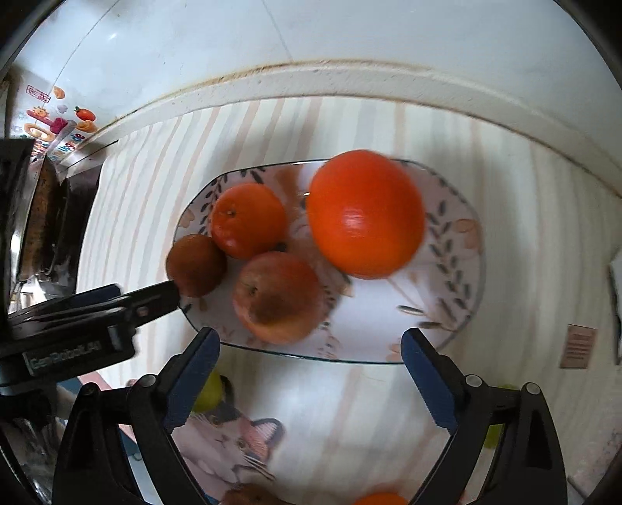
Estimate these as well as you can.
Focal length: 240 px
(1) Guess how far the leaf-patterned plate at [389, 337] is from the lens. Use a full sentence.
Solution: The depth of the leaf-patterned plate at [389, 337] is 0.170 metres.
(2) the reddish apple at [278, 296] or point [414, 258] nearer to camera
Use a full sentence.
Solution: Of the reddish apple at [278, 296] and point [414, 258], nearest the camera position is the reddish apple at [278, 296].
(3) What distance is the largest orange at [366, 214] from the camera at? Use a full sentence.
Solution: Seen from the camera, the largest orange at [366, 214] lies at a depth of 0.125 metres.
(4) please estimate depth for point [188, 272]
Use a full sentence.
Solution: The camera sees point [188, 272] at a depth of 0.171 metres.
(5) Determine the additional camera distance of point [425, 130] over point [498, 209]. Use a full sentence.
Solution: Along the viewing axis, point [425, 130] lies beyond point [498, 209] by 0.026 metres.
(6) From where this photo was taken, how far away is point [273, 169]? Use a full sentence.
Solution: The camera is separated from point [273, 169] by 0.198 metres.
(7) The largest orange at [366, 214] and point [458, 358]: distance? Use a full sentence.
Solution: Measured in 3D, the distance from the largest orange at [366, 214] to point [458, 358] is 0.150 metres.
